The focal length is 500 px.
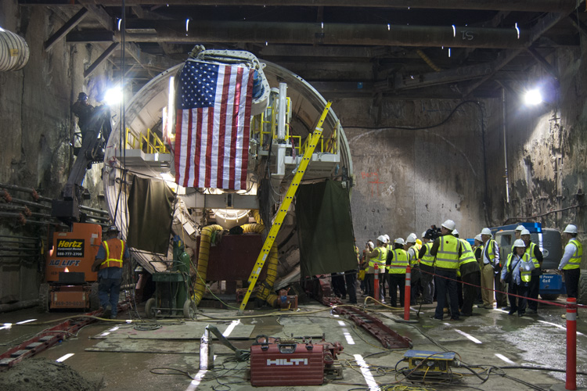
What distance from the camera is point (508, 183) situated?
15.5m

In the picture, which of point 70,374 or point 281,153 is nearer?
point 70,374

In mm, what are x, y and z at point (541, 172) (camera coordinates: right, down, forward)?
(6690, -624, 13602)

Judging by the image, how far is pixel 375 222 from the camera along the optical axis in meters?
16.3

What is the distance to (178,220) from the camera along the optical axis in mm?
11930

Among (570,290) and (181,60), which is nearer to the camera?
(570,290)

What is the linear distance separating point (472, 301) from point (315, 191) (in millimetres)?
4002

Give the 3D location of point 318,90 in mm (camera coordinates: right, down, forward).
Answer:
(807, -3339, 15977)

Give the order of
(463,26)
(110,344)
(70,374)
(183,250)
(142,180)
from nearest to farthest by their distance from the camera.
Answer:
(70,374), (110,344), (183,250), (142,180), (463,26)

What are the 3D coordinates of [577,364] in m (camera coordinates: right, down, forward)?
(2.99, 1.79, 5.31)

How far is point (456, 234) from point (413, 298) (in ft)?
5.50

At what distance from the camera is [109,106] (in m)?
11.9

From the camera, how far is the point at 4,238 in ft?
31.4

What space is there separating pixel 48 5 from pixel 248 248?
6754 millimetres

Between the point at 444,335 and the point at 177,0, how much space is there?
28.5 ft

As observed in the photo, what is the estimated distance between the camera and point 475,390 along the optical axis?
4293mm

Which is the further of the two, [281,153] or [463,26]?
[463,26]

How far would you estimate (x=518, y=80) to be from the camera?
14.9m

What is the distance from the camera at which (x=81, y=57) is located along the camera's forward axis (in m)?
13.1

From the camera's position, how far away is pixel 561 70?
500 inches

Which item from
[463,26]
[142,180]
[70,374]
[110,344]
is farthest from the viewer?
[463,26]

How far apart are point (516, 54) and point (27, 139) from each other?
12.0 meters

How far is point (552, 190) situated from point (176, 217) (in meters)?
9.50
